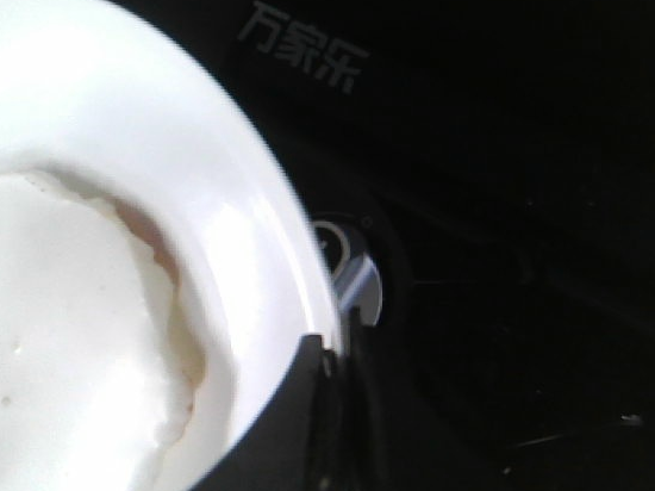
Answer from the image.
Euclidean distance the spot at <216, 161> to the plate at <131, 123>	2.3 cm
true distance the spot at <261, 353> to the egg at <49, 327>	5.0 cm
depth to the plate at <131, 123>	12.9 cm
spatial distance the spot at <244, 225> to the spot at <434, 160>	8.1 cm
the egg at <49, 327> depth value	13.4 cm
